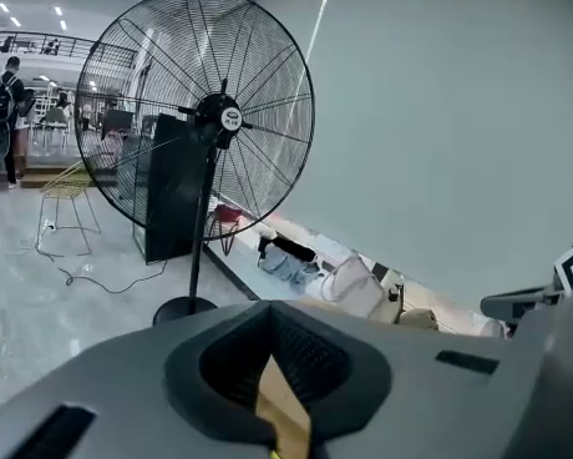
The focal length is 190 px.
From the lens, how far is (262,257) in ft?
3.651

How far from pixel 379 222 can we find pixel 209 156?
83.8 cm

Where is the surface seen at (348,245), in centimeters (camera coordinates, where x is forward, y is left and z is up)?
(102.4, -33.9, -8.8)

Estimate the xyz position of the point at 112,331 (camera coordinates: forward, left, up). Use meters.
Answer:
(0.682, 0.871, -0.557)

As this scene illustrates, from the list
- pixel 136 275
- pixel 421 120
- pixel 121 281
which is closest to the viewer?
pixel 421 120

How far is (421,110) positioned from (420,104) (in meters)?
0.032

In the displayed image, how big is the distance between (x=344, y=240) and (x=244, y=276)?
2.345 ft

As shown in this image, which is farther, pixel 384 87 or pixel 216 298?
pixel 216 298

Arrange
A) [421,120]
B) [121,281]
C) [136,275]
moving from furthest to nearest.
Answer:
[136,275] → [121,281] → [421,120]

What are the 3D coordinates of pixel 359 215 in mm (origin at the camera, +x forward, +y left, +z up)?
(967, -385, 71)

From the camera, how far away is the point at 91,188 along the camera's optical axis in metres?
1.796

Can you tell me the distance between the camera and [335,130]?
0.958 metres

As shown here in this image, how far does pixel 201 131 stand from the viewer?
0.477m

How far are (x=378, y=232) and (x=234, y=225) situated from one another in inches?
38.99

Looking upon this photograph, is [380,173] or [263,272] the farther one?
[263,272]

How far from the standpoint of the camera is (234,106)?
46.1cm

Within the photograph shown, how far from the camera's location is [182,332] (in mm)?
71

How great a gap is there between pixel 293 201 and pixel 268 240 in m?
0.288

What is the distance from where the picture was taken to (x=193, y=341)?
0.213 ft

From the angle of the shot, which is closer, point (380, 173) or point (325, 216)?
point (380, 173)

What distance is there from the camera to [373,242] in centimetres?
95.0

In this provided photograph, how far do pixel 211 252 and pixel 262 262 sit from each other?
675 millimetres

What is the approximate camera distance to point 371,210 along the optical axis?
36.53 inches
